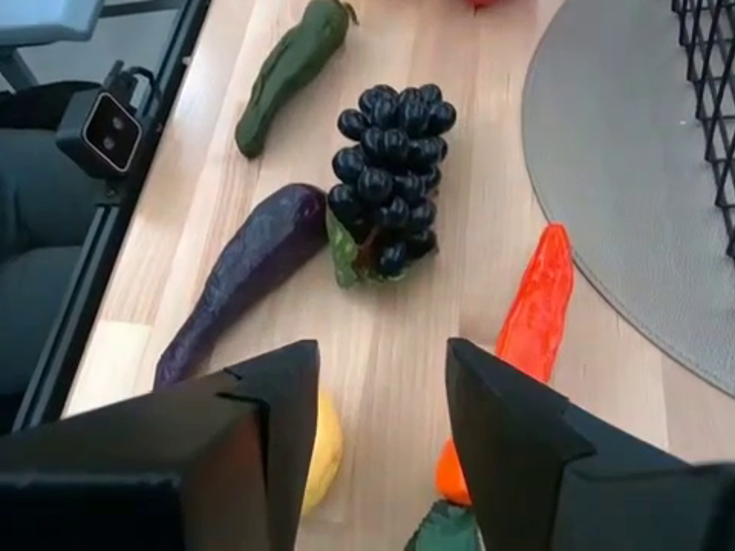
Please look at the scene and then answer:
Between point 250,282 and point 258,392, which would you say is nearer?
point 258,392

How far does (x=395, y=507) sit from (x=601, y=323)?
0.14 metres

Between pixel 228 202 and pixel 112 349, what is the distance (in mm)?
121

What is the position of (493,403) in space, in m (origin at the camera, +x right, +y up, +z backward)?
(0.020, -0.021, -0.082)

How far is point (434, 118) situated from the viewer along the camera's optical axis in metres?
0.27

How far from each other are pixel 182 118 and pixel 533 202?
0.27 m

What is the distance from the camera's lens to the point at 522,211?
0.957ft

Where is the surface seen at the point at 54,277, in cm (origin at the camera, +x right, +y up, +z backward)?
(-32.7, -0.2, -48.5)

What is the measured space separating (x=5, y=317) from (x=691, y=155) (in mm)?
596

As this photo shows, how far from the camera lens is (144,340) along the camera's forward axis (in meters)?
0.29

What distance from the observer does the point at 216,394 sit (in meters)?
0.07

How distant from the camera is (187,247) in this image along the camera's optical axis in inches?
12.56

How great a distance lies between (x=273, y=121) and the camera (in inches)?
13.92

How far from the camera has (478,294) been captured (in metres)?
0.28

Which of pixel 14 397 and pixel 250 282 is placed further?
pixel 14 397

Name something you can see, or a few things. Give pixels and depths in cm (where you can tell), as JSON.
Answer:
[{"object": "lemon", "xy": [319, 444]}, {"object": "carrot", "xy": [533, 331], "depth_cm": 23.9}]

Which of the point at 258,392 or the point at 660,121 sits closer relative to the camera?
the point at 258,392

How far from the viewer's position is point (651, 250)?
10.62 inches
